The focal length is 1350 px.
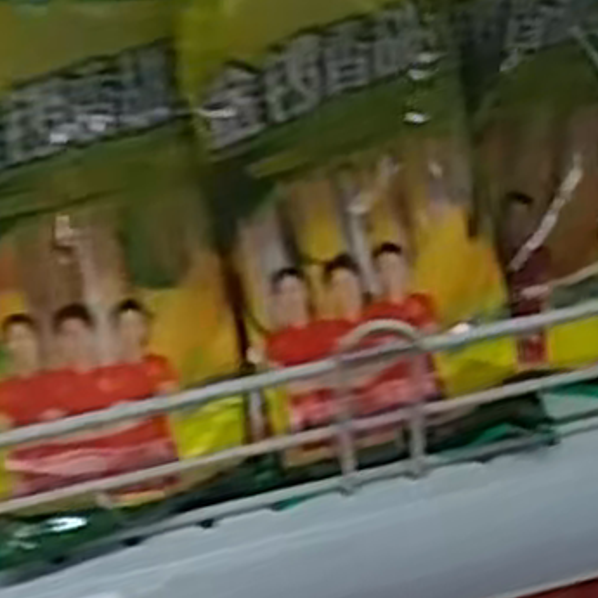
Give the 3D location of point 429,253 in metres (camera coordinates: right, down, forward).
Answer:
(0.044, -0.015, 0.453)

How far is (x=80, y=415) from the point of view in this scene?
44.1cm

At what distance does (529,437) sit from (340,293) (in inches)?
3.47

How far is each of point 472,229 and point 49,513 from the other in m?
0.170

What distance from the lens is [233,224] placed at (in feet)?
1.464

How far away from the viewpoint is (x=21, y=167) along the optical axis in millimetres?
427

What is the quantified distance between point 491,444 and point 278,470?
76mm

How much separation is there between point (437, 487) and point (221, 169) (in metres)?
0.140

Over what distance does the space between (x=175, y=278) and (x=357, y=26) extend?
0.100m

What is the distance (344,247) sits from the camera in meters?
0.448

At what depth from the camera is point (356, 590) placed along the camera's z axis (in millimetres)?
514

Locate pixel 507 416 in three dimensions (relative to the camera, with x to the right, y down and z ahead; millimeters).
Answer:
(74, 42, 476)

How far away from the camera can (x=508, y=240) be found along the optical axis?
0.495 meters

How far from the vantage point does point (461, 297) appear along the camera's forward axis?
46.1 cm

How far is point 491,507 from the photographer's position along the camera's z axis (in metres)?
0.500

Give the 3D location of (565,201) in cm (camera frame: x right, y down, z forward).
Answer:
(9.7, -3.5, 48.8)

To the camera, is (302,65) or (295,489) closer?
(302,65)

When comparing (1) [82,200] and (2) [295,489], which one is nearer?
(1) [82,200]

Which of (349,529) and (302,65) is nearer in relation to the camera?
(302,65)

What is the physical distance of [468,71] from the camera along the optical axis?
19.23 inches
